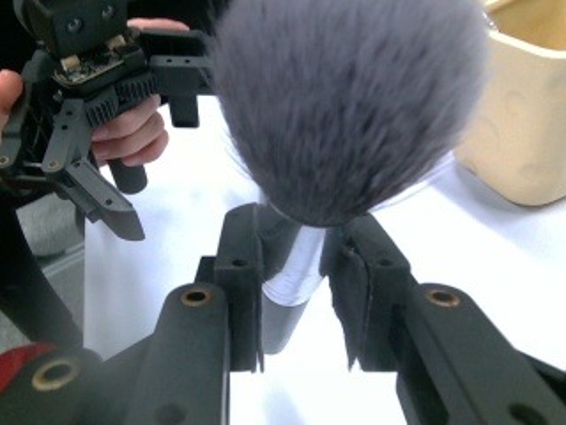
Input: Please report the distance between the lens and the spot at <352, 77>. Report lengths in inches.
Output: 2.1 inches or so.
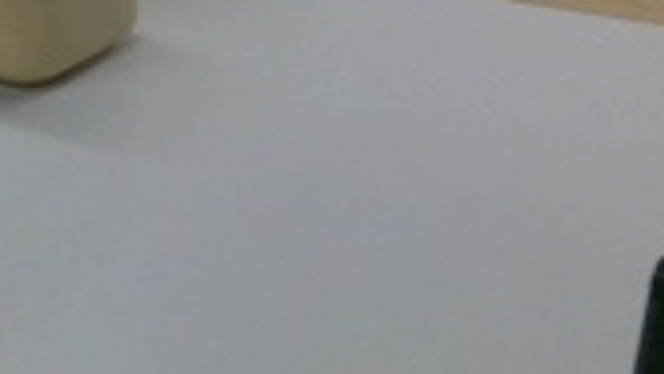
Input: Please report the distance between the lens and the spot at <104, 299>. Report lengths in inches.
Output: 9.1 inches or so.
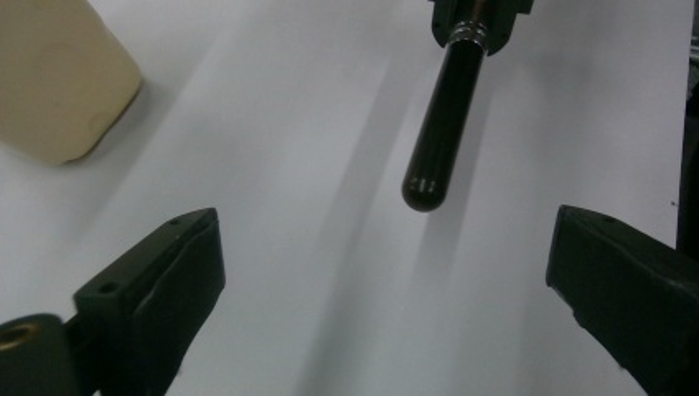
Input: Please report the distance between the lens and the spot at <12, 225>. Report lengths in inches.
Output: 7.7 inches or so.
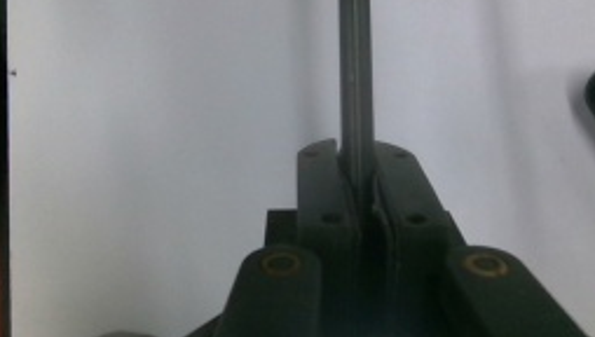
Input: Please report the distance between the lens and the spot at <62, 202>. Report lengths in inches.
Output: 6.8 inches or so.
